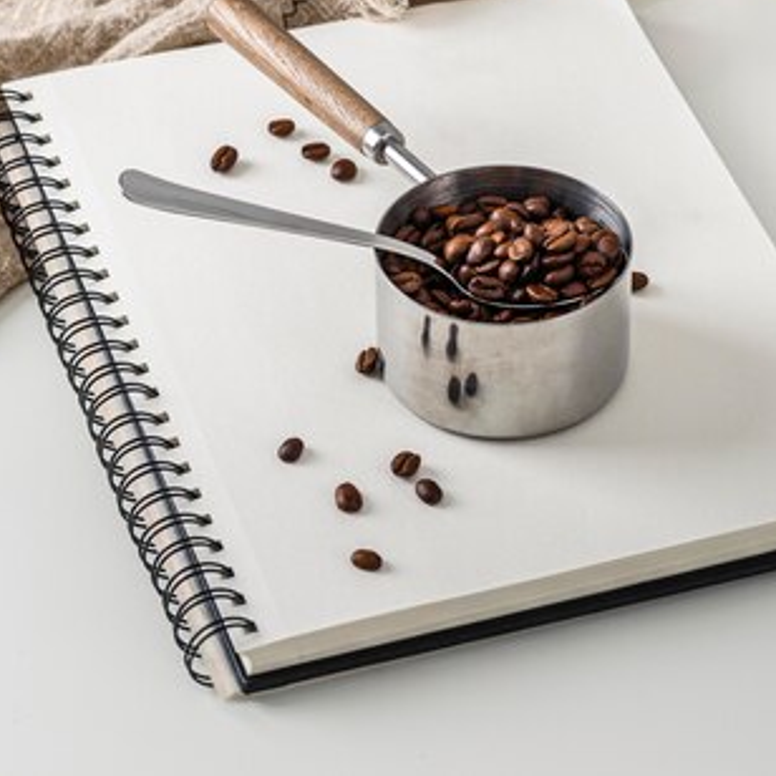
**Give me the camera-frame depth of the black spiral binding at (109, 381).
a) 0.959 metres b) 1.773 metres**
a

